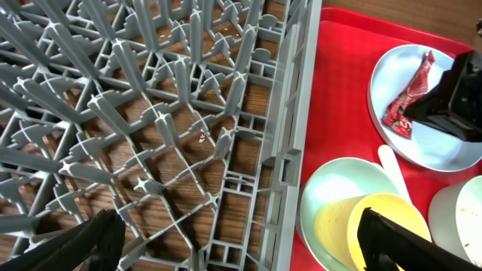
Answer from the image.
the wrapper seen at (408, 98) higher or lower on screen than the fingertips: Higher.
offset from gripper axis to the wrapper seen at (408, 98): 0.223 m right, 0.025 m down.
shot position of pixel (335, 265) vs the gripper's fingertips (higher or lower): Lower.
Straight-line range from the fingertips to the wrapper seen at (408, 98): 0.332 m.
